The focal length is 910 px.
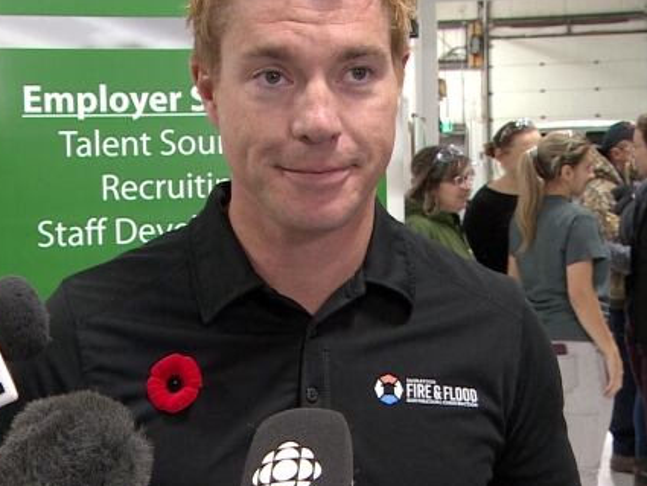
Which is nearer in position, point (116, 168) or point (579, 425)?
point (116, 168)

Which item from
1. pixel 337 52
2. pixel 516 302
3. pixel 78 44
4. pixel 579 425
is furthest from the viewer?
pixel 579 425

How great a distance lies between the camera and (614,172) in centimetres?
472

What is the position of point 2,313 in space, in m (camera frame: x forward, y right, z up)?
(0.77, -0.27, -0.06)

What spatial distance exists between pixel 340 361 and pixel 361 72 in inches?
13.3

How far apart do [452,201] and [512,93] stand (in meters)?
15.9

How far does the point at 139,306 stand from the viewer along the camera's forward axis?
3.61ft

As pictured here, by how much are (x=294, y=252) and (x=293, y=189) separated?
0.37 ft

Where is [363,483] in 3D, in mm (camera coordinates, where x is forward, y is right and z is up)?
(1044, 44, -271)

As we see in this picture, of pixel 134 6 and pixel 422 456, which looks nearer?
pixel 422 456

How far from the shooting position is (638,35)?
61.5ft

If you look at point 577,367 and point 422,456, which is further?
point 577,367

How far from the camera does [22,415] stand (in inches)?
28.3

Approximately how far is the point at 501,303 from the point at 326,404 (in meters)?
0.29

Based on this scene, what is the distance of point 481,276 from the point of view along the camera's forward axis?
122cm

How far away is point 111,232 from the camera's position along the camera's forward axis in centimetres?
191

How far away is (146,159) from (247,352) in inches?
36.7

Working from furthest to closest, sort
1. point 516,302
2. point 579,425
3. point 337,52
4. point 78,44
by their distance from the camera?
point 579,425 > point 78,44 > point 516,302 > point 337,52

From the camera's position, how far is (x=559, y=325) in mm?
3492

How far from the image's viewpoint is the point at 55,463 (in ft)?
2.08

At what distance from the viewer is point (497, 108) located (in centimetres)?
1917

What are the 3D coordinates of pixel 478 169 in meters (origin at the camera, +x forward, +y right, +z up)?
(17.06, 2.87, 1.36)

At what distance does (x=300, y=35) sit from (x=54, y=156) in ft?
3.28
